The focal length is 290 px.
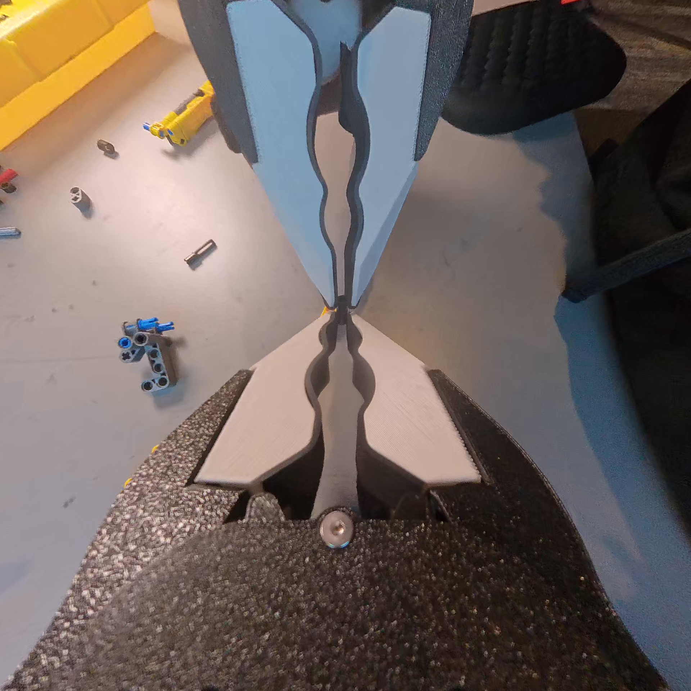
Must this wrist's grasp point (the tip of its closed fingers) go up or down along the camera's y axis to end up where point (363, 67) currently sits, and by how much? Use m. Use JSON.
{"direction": "up", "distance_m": 0.079}

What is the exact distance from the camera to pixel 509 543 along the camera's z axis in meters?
0.05

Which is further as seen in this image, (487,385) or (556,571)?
(487,385)

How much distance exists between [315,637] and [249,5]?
15.1cm

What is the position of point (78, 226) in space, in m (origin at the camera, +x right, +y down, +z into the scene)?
(-0.188, -0.084, 0.204)

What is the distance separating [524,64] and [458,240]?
176 millimetres

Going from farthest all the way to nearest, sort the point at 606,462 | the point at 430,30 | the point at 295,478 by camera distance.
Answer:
the point at 606,462 → the point at 430,30 → the point at 295,478

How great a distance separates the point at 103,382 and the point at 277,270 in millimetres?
121

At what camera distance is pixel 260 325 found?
0.594 feet

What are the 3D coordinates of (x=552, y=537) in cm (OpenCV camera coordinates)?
(3.9, 3.6, 5.5)

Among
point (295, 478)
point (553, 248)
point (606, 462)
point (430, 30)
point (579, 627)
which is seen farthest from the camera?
point (553, 248)

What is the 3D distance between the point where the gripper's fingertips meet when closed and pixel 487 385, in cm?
9.4

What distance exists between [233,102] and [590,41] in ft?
1.14

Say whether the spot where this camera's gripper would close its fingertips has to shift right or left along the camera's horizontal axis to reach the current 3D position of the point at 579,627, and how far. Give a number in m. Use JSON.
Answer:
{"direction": "right", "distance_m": 0.034}

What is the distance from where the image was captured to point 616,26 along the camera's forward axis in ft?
5.07

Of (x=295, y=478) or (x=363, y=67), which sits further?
(x=363, y=67)

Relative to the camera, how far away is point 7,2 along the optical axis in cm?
28.0

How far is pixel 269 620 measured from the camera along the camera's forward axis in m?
0.04

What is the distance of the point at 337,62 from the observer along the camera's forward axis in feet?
0.38

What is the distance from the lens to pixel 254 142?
0.10 meters

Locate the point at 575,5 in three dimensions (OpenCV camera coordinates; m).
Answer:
(1.260, -1.862, 1.587)

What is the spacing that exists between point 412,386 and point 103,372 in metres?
0.18

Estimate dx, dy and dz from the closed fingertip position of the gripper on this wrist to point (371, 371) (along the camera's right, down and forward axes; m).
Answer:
(0.009, 0.023, -0.056)

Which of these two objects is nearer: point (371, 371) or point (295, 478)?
point (295, 478)

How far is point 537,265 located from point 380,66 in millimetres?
162

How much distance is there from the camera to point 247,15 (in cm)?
8.7

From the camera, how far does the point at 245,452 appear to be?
0.07 meters
